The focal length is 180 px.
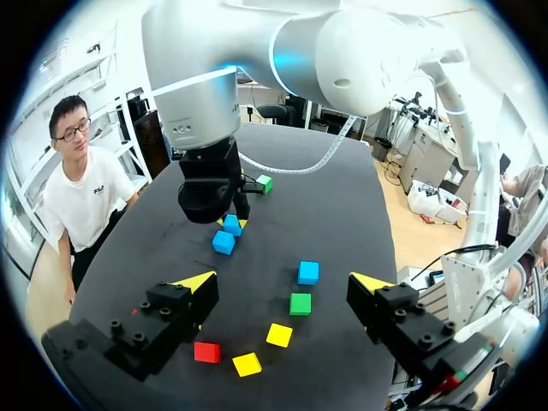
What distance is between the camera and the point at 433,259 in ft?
3.700

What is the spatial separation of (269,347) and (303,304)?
8.8cm

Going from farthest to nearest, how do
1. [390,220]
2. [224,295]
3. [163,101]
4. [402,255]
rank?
[390,220]
[402,255]
[224,295]
[163,101]

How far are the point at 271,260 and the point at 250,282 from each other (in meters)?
0.058

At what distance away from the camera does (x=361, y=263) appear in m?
0.320

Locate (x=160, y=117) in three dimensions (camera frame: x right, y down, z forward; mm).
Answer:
(-133, -100, 145)

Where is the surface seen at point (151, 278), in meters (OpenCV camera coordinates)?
(-0.252, 0.133, 0.260)

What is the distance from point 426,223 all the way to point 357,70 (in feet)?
6.529

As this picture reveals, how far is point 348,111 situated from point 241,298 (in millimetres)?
291

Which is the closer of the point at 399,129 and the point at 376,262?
the point at 376,262

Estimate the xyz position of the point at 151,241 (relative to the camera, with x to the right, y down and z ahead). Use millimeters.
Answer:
(-287, 71, 314)

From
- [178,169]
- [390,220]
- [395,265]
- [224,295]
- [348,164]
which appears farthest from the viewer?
[390,220]

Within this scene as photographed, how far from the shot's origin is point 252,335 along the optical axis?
0.735 ft

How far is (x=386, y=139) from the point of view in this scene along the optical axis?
2173mm

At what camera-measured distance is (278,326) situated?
8.44 inches

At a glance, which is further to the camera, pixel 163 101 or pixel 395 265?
pixel 395 265

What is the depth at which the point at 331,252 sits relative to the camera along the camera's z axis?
33.7 cm

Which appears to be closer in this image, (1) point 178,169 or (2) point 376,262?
(2) point 376,262

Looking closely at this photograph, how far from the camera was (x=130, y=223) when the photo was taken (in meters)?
0.337

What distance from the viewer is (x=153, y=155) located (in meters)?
1.504

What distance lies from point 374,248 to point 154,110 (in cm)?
210.8

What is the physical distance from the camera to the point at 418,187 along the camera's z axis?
148.2 centimetres
